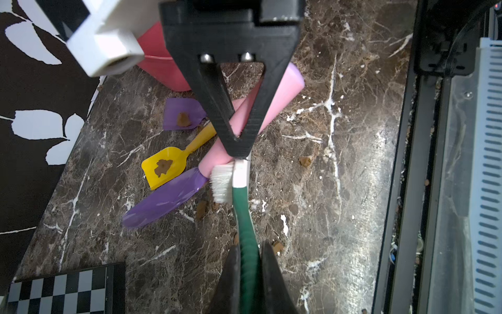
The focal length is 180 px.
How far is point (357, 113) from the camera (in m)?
0.31
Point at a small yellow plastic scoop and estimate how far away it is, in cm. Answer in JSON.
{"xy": [163, 166], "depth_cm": 36.5}
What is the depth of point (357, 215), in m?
0.27
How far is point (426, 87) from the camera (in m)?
0.29
